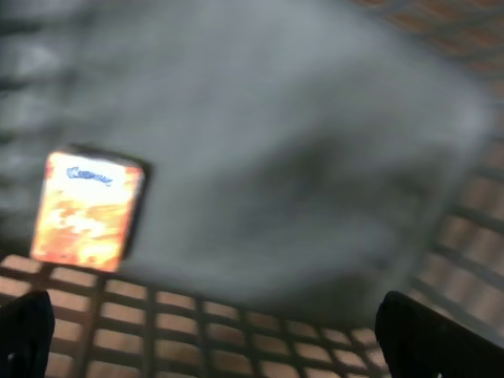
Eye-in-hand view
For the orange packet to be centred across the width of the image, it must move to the right.
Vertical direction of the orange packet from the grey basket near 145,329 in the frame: up
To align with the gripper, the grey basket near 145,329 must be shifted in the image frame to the right.
